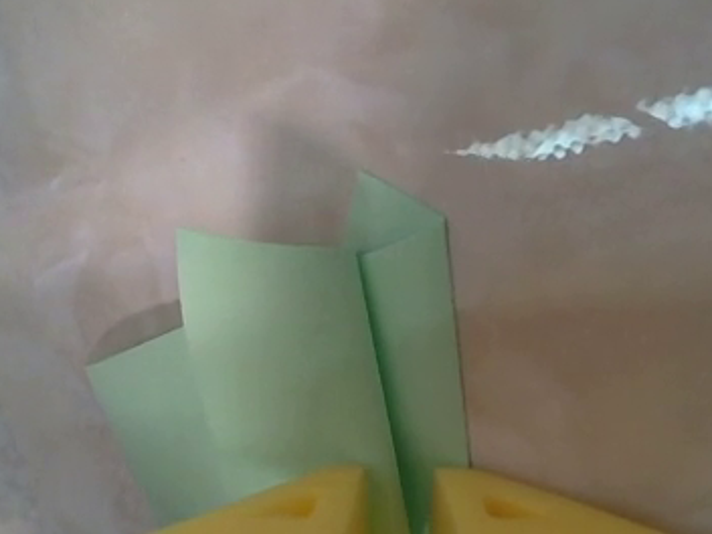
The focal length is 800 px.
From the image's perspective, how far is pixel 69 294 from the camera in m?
0.14

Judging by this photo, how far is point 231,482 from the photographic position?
115 millimetres

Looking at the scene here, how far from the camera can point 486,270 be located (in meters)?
0.08

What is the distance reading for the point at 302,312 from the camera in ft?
0.31

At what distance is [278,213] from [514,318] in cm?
3.3

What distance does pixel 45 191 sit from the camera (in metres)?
0.13

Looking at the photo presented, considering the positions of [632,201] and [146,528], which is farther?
[146,528]

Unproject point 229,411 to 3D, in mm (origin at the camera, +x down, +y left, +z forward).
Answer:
(19, 17, 110)

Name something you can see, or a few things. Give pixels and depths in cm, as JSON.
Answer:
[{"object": "narrow light-green folded paper plane", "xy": [282, 354], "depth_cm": 10.0}]

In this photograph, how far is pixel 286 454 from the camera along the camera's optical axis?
0.10 m

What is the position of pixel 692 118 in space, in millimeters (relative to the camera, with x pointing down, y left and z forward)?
(-12, -28, 64)

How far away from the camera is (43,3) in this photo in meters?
0.12

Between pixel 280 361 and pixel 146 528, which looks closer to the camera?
pixel 280 361

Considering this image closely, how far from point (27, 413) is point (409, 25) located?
12.1 cm

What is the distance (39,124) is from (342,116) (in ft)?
0.20

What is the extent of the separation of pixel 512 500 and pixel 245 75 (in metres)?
0.06

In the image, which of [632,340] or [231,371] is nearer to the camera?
[632,340]

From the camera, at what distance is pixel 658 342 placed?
7.2cm
